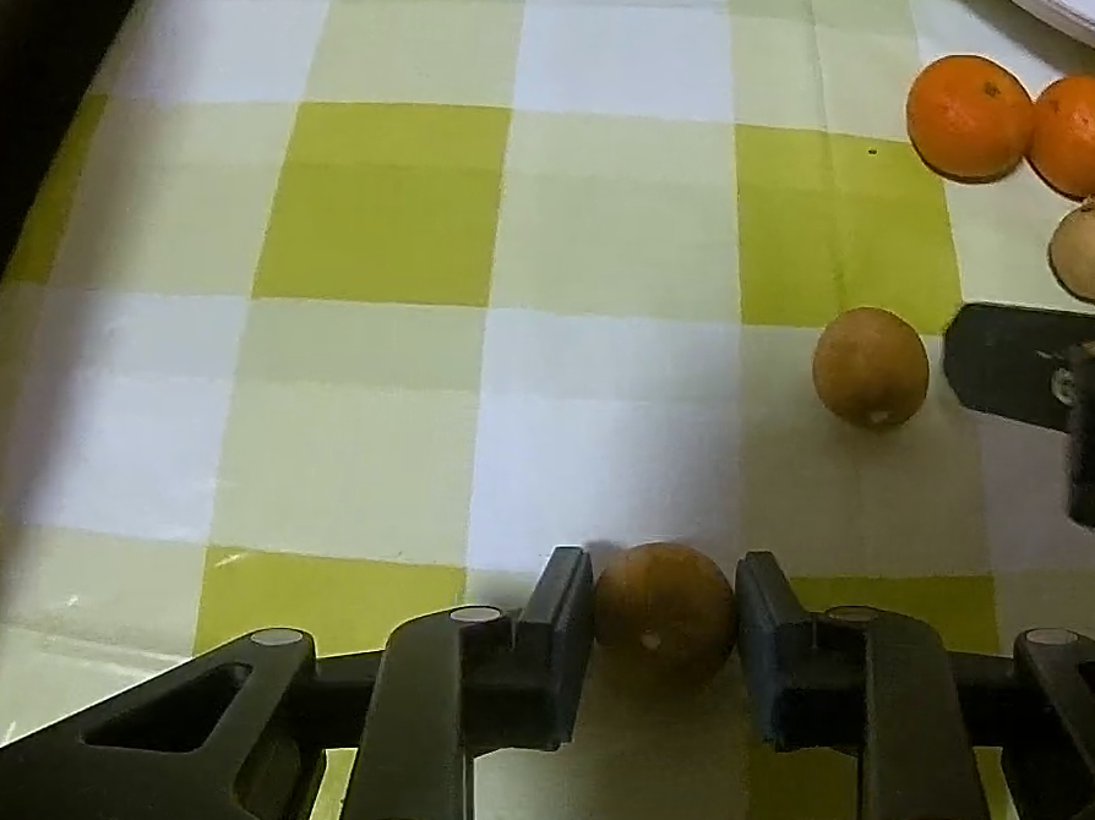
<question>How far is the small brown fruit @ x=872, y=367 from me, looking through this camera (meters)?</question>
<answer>0.180m</answer>
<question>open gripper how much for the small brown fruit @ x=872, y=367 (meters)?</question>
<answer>0.024m</answer>
